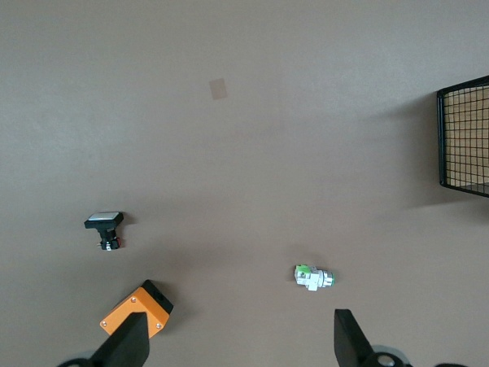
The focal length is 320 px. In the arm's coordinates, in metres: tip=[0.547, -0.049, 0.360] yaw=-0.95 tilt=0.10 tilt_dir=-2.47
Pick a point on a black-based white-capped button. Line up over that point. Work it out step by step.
Black-based white-capped button: pixel (104, 224)
Going straight down, the gripper lands at: (255, 194)
Gap right in the image ≈ -0.236 m
Gap up in the image ≈ -0.035 m
Image right, in the arm's axes = (cos(yaw), sin(yaw)) = (cos(-0.95), sin(-0.95)) = (0.582, -0.813)
Image up, in the arm's axes = (-sin(yaw), cos(yaw)) = (0.813, 0.582)
Move = gap right * image right + gap up * image up = -0.236 * (0.582, -0.813) + (-0.035) * (0.813, 0.582) = (-0.166, 0.171) m
New position = tip + move = (0.547, -0.049) + (-0.166, 0.171) = (0.381, 0.122) m
Length of the move = sqrt((-0.166)^2 + 0.171^2) = 0.238 m
Lined up already (within 0.02 m)? 0.238 >= 0.02, so no
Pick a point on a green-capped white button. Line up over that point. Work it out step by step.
Green-capped white button: pixel (313, 277)
Going straight down, the gripper lands at: (255, 194)
Gap right in the image ≈ 0.093 m
Gap up in the image ≈ -0.135 m
Image right, in the arm's axes = (cos(yaw), sin(yaw)) = (cos(-0.95), sin(-0.95)) = (0.582, -0.813)
Image up, in the arm's axes = (-sin(yaw), cos(yaw)) = (0.813, 0.582)
Move = gap right * image right + gap up * image up = 0.093 * (0.582, -0.813) + (-0.135) * (0.813, 0.582) = (-0.056, -0.154) m
New position = tip + move = (0.547, -0.049) + (-0.056, -0.154) = (0.491, -0.203) m
Length of the move = sqrt((-0.056)^2 + (-0.154)^2) = 0.164 m
Lined up already (within 0.02 m)? 0.164 >= 0.02, so no
